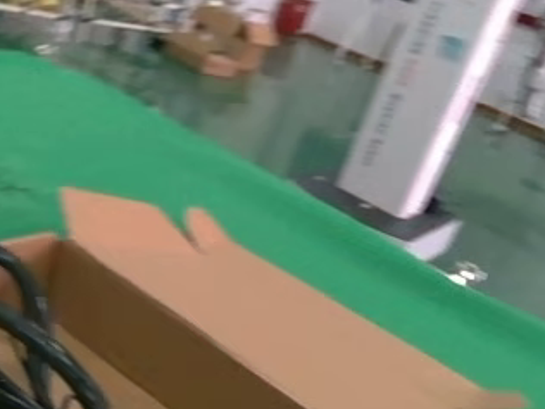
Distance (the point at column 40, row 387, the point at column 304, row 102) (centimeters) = 459.0
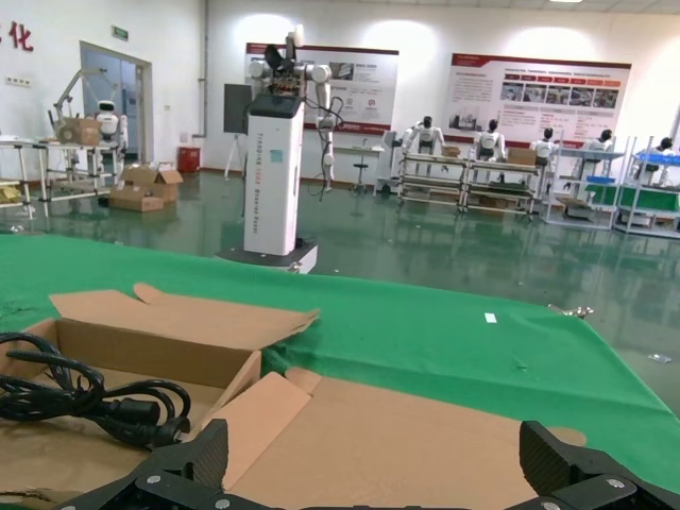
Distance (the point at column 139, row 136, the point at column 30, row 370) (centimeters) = 649.0
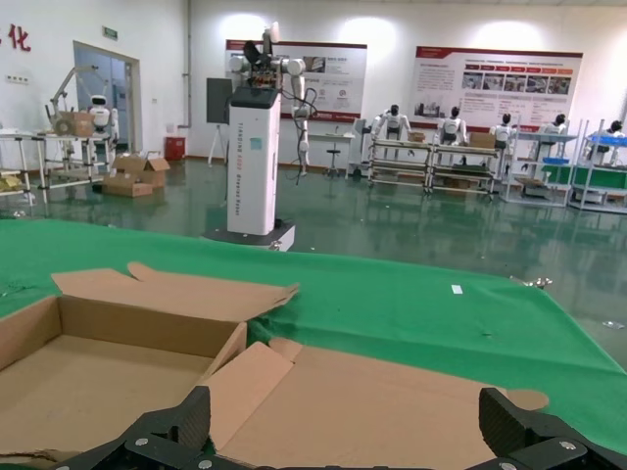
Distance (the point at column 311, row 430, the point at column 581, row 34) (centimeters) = 714.7
